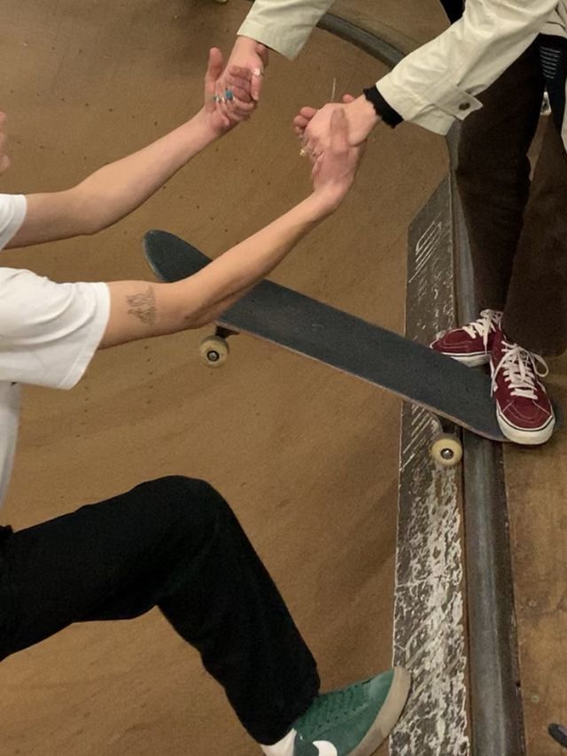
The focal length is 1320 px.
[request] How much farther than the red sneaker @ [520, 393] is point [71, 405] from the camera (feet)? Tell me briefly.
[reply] The gap is 2.5 feet.
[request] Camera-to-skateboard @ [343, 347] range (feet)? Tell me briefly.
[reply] I'd say 7.8 feet.
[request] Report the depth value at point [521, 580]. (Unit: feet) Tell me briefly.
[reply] It's about 7.0 feet away.
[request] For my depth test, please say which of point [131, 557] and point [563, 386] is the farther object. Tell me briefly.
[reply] Point [563, 386], by depth.
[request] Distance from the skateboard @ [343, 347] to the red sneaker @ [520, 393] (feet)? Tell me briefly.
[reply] It comes to 1.1 feet.
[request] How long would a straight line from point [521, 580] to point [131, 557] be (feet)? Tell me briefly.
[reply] Somewhere around 2.2 feet.
